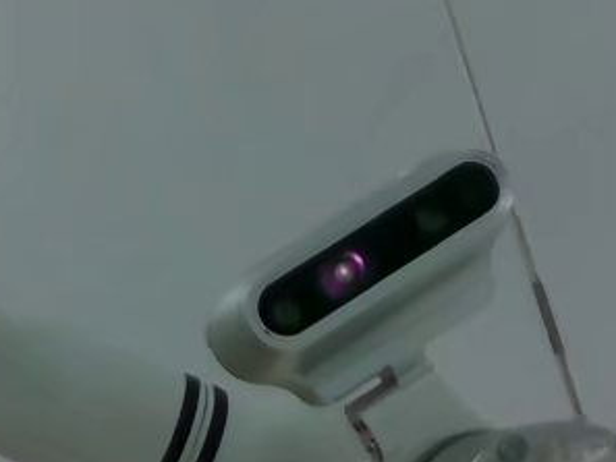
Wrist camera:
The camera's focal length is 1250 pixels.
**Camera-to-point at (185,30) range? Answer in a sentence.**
Seen from the camera, the point at (185,30) lies at a depth of 71.4 cm.

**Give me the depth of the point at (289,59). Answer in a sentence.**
From the viewpoint of this photo, the point at (289,59) is 71.2 cm away.

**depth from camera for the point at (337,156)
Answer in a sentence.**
Looking through the camera, the point at (337,156) is about 71.7 cm away.

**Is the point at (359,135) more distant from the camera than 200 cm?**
No

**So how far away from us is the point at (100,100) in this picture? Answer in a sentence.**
From where the picture was taken, the point at (100,100) is about 72.0 cm away.

